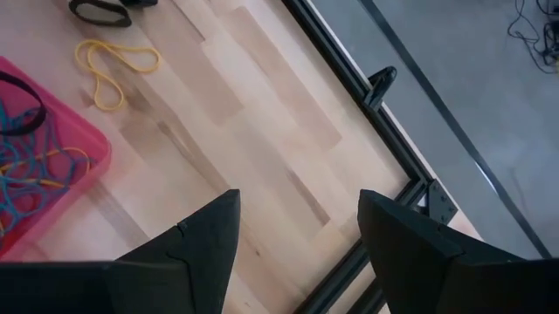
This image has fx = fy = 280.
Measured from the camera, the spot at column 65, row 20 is 11.9 in away.
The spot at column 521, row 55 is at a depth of 78.7 in.
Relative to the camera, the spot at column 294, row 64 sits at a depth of 15.3 in.
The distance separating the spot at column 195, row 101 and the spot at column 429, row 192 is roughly 13.5 in.
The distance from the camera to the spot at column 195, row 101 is 13.2 in.
